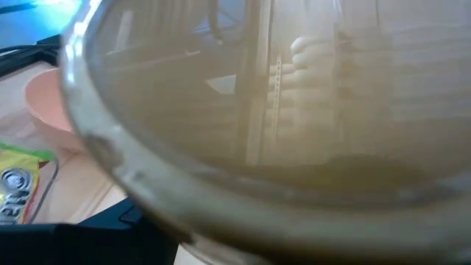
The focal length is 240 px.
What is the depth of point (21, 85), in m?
0.387
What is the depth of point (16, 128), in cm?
33.3
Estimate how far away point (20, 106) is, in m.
0.361
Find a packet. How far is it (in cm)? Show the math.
Pixel: (22, 160)
Opposite edges: (26, 149), (26, 218)
Size in pixels = 218 − 149 = 69 px
Physical size ≈ 6.1 cm
Depth = focal length × physical size / size in pixels = 240 × 6.1 / 69 = 21.2 cm
